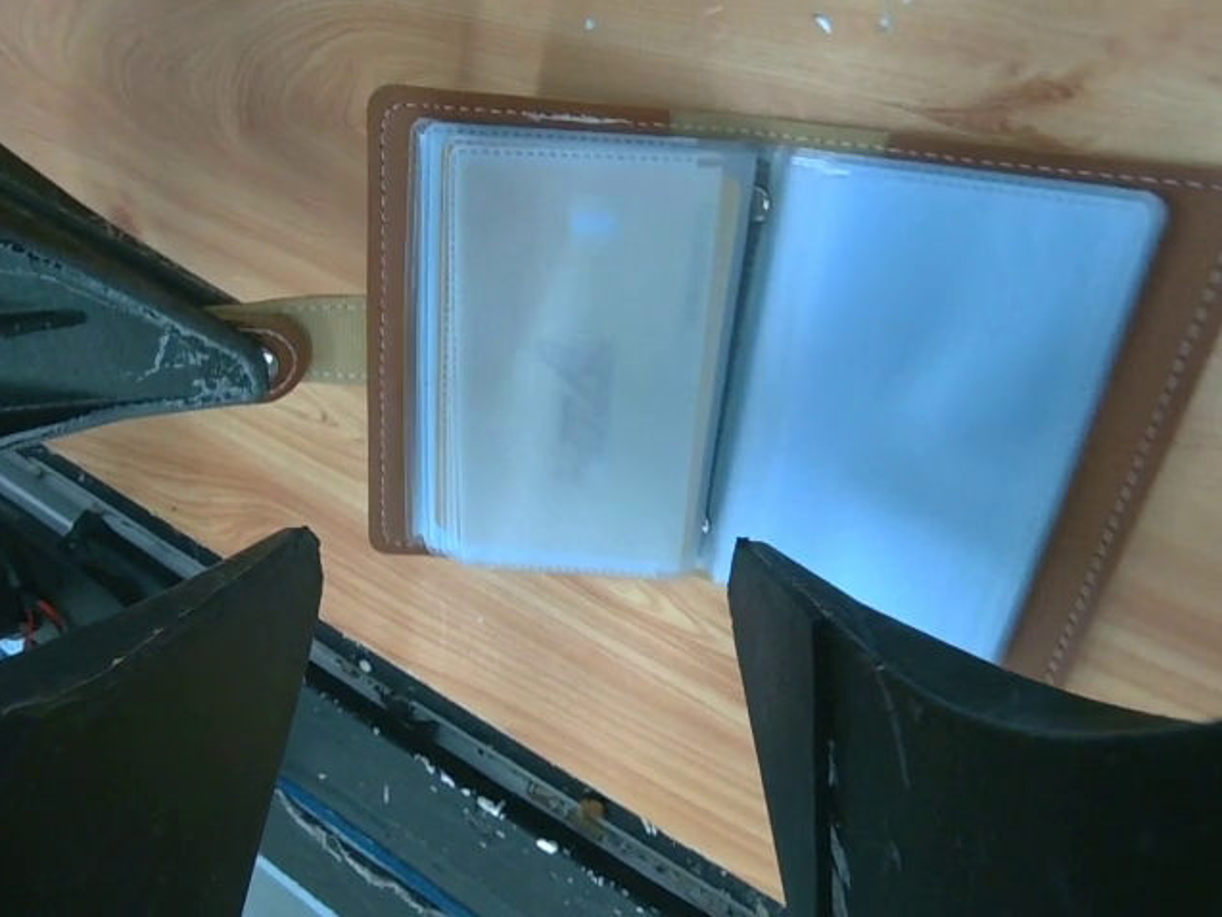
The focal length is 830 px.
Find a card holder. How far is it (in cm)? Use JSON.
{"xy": [818, 340], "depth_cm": 15.6}
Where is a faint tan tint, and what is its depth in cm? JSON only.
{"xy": [175, 100], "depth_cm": 24.3}
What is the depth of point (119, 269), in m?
0.151
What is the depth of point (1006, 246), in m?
0.137
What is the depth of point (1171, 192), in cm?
13.1
